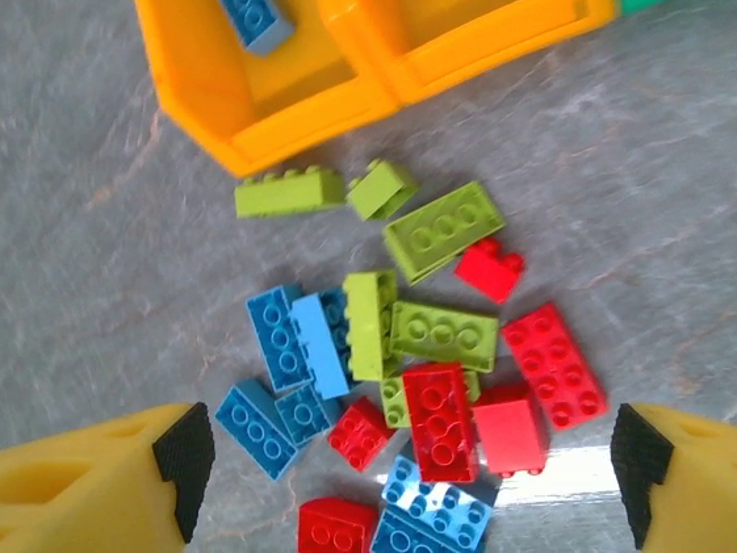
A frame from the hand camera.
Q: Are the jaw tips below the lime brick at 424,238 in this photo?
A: Yes.
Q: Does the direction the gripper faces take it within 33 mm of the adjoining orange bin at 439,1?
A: No.
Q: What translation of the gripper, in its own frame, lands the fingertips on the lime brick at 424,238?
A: In the end effector's own frame, reaching the lime brick at 424,238 takes a move of 9 mm right, 55 mm down and 186 mm forward.
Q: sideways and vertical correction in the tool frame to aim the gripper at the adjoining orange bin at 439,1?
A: In gripper coordinates, pointing the fingers straight at the adjoining orange bin at 439,1 calls for a shift of 18 mm right and 63 mm up.
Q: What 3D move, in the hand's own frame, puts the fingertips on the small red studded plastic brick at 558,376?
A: It's 81 mm right, 119 mm down and 148 mm forward.
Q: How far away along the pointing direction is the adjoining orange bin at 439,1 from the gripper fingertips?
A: Something like 269 mm.
